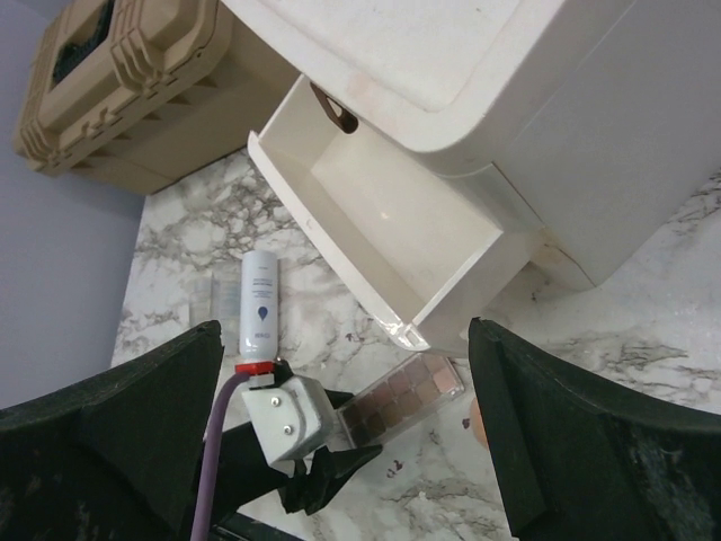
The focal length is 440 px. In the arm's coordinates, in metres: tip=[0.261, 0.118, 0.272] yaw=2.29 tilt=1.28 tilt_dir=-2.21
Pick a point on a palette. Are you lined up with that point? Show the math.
Palette: pixel (400, 395)
Going straight down, the gripper lands at: (549, 385)
Offset right in the picture ≈ -0.133 m
Offset up in the picture ≈ 0.000 m
Picture right, in the arm's axes = (cos(yaw), sin(yaw)) = (cos(2.29), sin(2.29)) = (-0.659, 0.752)
Picture up, in the arm's axes = (-sin(yaw), cos(yaw)) = (-0.752, -0.659)
Move = offset right × picture right + offset up × picture up = -0.133 × (-0.659, 0.752) + 0.000 × (-0.752, -0.659) = (0.088, -0.100) m
New position = tip + move = (0.261, 0.118) + (0.088, -0.100) = (0.349, 0.018) m
Length of the move = √(0.088² + (-0.100)²) = 0.133 m
Lined up (within 0.02 m)? 0.133 ≥ 0.02, so no
